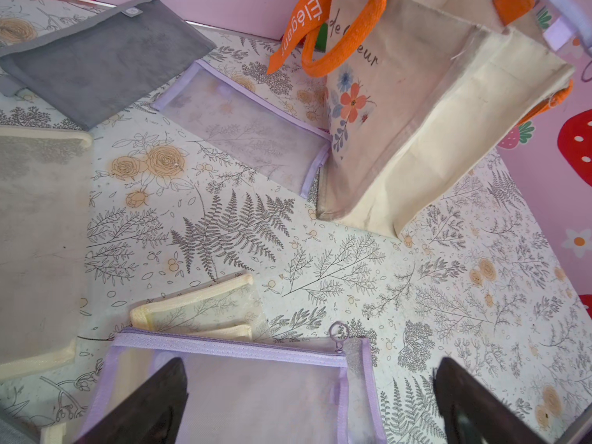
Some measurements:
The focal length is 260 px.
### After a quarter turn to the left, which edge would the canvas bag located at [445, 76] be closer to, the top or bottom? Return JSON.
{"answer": "top"}

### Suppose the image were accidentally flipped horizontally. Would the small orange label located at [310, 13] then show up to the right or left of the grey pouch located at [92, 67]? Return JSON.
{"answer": "left"}

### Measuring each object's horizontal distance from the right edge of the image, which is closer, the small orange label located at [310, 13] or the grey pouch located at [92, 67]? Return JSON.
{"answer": "the small orange label"}

